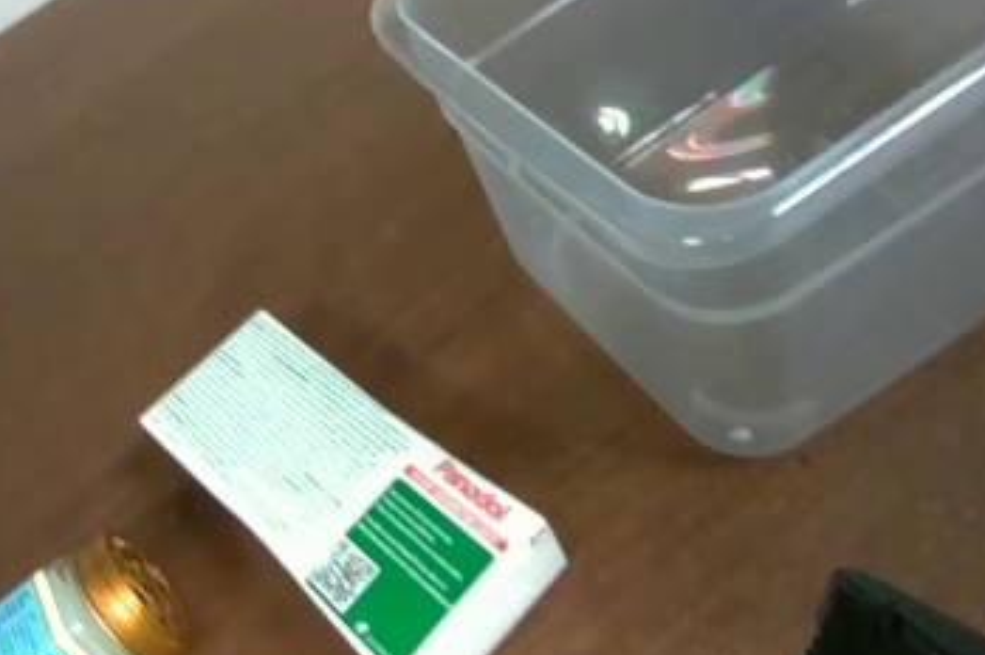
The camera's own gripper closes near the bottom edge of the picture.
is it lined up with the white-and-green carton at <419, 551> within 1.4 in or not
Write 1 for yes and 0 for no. 0
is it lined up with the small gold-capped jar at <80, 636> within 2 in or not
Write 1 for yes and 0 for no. 0
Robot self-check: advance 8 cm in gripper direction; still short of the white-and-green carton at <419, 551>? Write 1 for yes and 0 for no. 1
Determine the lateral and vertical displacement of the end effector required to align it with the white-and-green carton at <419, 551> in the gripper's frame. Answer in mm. It's 10 mm to the right and 74 mm down.
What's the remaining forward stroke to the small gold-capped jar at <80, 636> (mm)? Around 94 mm to go.
